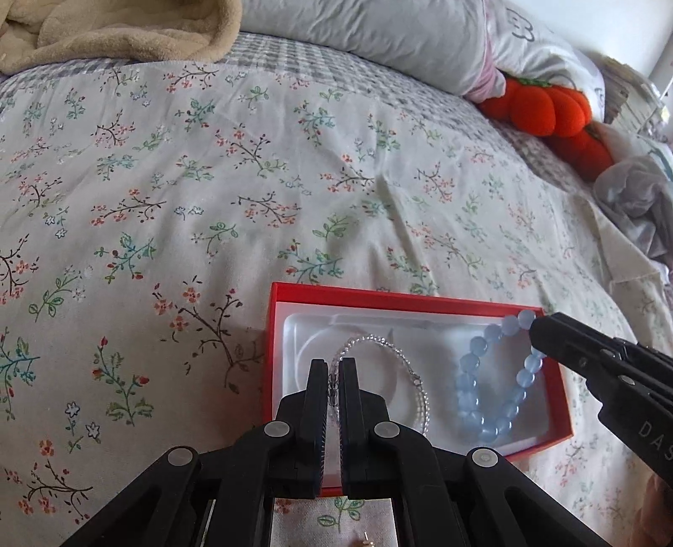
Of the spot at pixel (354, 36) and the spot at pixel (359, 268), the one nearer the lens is the spot at pixel (359, 268).
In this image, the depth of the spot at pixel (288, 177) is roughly 290 mm.
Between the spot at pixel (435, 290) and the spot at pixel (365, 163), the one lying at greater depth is the spot at pixel (365, 163).
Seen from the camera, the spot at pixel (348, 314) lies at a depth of 159 mm.
